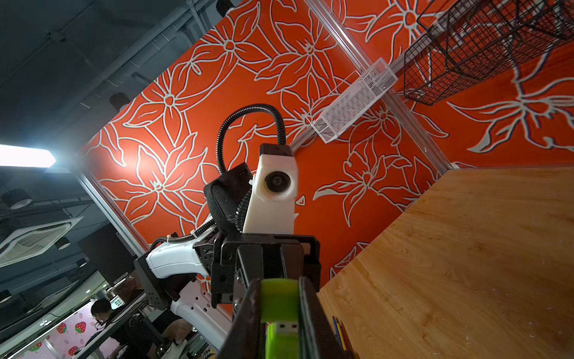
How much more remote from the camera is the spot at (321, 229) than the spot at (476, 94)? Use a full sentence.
The extra depth of the spot at (321, 229) over the spot at (476, 94) is 24.3cm.
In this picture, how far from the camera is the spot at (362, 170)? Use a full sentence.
Relative to the camera, the spot at (362, 170) sits at a depth of 76.5cm.
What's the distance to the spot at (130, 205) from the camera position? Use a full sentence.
In camera coordinates, the spot at (130, 205) has a depth of 73.9cm.
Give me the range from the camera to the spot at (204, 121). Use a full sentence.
The camera depth at the spot at (204, 121) is 74.5cm.
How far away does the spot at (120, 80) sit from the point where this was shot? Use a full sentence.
The distance between the lens and the spot at (120, 80) is 213.5cm.
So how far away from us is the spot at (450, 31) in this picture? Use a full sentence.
The spot at (450, 31) sits 45.2cm from the camera.
